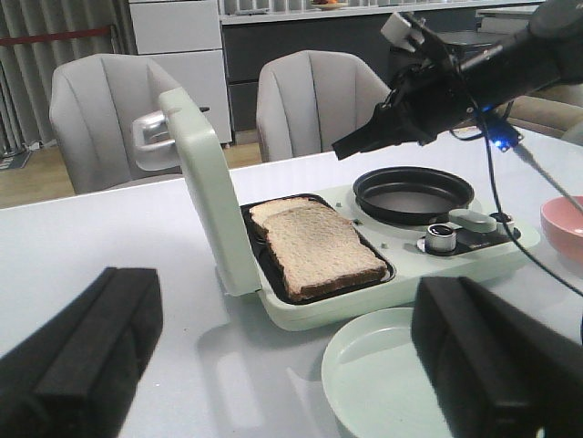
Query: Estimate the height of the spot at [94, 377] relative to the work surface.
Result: 283 millimetres
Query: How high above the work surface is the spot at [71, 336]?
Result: 283 millimetres
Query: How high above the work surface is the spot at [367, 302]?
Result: 43 millimetres
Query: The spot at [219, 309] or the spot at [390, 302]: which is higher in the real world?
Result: the spot at [390, 302]
